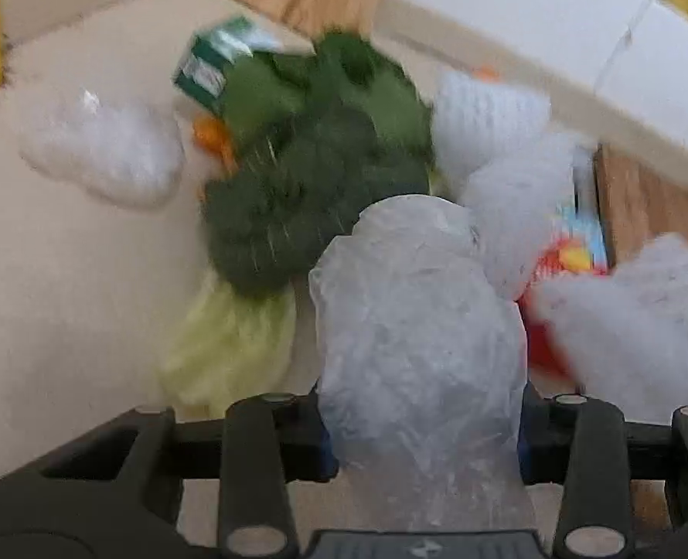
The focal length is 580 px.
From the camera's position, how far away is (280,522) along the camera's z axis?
0.067 metres

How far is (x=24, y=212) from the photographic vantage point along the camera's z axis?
10.16 inches

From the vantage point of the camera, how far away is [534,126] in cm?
30.2

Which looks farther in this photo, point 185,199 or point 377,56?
point 377,56

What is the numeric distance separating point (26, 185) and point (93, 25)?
0.209m

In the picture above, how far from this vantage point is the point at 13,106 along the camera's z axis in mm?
308

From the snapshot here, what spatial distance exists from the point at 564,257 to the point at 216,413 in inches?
8.17

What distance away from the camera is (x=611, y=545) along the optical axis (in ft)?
0.186

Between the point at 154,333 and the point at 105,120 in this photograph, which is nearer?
the point at 154,333

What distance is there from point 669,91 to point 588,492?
607 millimetres

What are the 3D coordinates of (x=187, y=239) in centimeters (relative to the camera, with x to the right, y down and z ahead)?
(-8.0, -1.9, 28.5)

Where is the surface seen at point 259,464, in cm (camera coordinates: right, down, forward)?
(-1.3, 2.7, 8.1)

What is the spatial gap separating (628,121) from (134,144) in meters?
0.512

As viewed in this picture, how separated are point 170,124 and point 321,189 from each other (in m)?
0.102

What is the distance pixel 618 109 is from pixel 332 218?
46.3cm

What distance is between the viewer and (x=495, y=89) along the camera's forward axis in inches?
11.88

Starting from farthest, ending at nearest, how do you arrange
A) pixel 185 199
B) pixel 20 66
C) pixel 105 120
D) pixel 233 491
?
pixel 20 66 → pixel 185 199 → pixel 105 120 → pixel 233 491

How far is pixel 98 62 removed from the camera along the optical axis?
14.60 inches

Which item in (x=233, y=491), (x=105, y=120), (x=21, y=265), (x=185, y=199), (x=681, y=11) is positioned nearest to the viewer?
(x=233, y=491)

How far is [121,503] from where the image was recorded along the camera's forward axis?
0.068 metres

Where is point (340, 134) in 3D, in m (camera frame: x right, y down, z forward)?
(-0.002, -0.070, 0.272)

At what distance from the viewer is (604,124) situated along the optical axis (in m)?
0.564

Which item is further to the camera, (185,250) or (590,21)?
(590,21)
